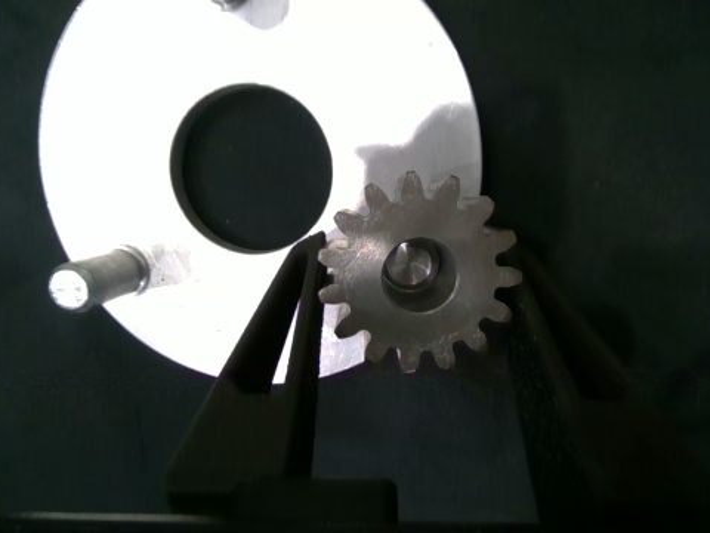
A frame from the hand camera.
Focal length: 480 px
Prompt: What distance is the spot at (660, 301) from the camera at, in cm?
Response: approx. 14.1 centimeters

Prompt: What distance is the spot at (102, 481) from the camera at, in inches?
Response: approx. 7.0 inches

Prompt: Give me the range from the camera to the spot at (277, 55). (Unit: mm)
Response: approx. 136 millimeters

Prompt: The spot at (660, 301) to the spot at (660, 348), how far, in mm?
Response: approx. 15 millimeters

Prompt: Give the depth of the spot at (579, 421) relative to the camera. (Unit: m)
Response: approx. 0.074 meters

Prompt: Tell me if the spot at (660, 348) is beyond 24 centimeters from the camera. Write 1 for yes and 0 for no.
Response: 0

